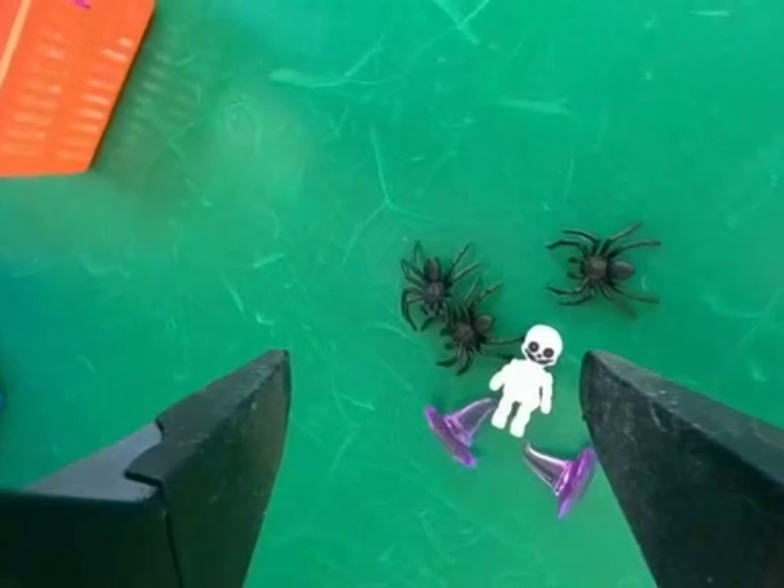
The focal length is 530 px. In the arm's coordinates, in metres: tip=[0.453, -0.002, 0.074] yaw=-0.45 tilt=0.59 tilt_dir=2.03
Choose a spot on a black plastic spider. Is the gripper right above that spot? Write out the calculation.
Black plastic spider: at (603, 270)
Spot straight below the gripper: (529, 348)
Gap right in the picture ≈ 0.021 m
Gap up in the picture ≈ 0.025 m
Picture right, in the arm's axes = (cos(yaw), sin(yaw)) = (cos(-0.45), sin(-0.45)) = (0.900, -0.435)
Picture up, in the arm's axes = (-sin(yaw), cos(yaw)) = (0.435, 0.900)
Move = gap right × picture right + gap up × picture up = 0.021 × (0.900, -0.435) + 0.025 × (0.435, 0.900) = (0.030, 0.013) m
Goal = tip + move = (0.453, -0.002) + (0.030, 0.013) = (0.483, 0.011) m
Length of the move = √(0.030² + 0.013²) = 0.033 m
Lined up (within 0.02 m)? 0.033 ≥ 0.02, so no
